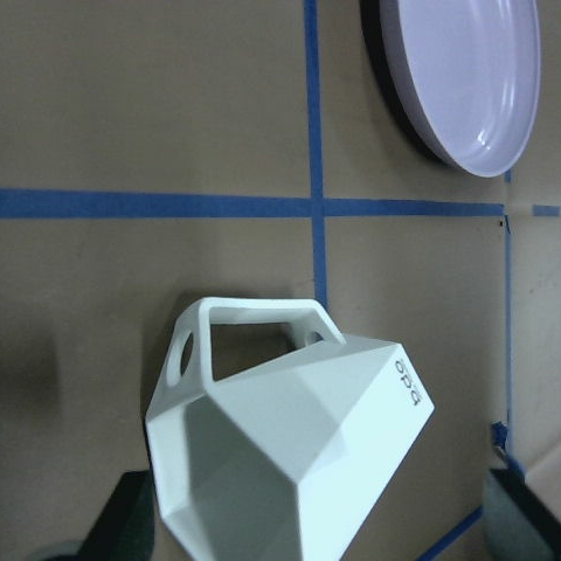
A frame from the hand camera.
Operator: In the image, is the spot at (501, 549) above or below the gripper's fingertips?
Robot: below
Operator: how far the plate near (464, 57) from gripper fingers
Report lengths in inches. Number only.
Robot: 13.0
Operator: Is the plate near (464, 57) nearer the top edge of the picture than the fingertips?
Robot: yes
